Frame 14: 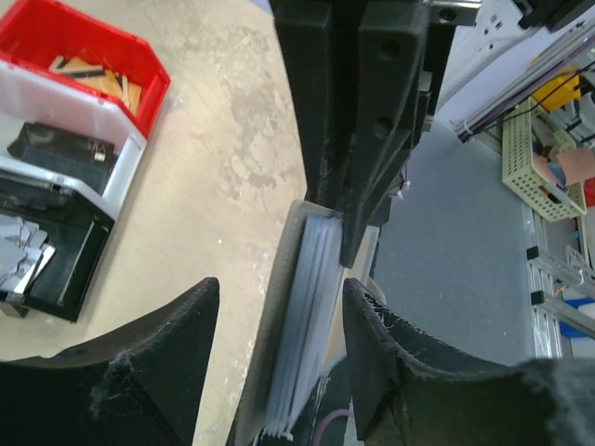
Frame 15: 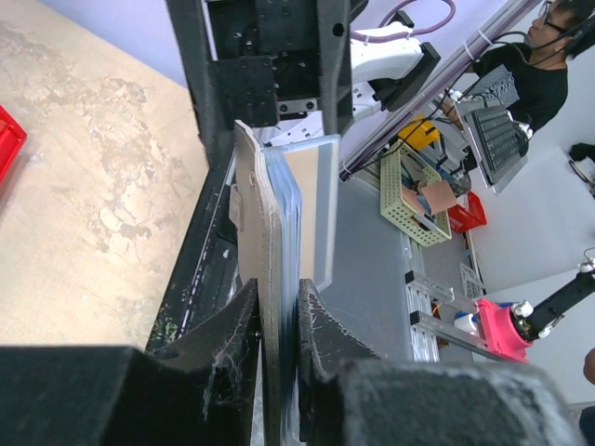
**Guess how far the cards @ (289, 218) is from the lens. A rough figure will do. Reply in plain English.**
Roughly 0.11 meters from the viewpoint.

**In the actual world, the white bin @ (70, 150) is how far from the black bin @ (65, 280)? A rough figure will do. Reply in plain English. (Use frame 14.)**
They're about 0.16 meters apart.

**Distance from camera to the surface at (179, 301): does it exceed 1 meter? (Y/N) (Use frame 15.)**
N

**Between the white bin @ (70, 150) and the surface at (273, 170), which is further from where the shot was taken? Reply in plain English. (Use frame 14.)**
The surface at (273, 170) is the more distant one.

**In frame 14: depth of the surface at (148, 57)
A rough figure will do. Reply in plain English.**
Its depth is about 0.49 meters.

